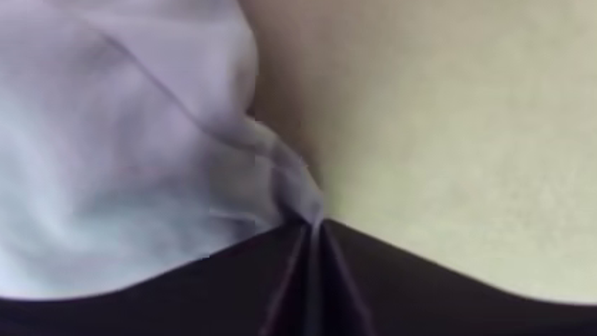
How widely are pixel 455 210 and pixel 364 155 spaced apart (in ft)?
0.093

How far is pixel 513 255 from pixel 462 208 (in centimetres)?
2.2

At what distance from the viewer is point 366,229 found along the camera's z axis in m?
0.122

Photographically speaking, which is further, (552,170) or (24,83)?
(552,170)

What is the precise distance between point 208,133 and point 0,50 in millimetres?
48

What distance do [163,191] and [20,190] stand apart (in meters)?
0.031

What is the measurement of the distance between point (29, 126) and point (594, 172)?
0.145 meters

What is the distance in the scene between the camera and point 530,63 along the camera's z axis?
4.75 inches

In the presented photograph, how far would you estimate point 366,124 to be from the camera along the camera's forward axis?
119 mm

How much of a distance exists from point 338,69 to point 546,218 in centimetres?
7.2

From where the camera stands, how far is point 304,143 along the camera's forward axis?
0.390 ft

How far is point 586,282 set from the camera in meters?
0.130

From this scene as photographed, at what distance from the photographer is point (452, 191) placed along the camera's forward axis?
0.403 ft

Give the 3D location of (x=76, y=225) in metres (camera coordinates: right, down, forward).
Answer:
(-0.044, 0.013, 0.091)

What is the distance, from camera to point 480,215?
12.4 cm

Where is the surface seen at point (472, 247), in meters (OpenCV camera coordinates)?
(0.046, 0.022, 0.125)

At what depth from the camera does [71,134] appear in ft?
0.285

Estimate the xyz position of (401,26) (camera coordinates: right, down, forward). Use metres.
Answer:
(0.026, -0.035, 0.117)

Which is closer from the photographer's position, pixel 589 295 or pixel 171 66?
pixel 171 66

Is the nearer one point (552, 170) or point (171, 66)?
point (171, 66)

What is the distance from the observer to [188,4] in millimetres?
98
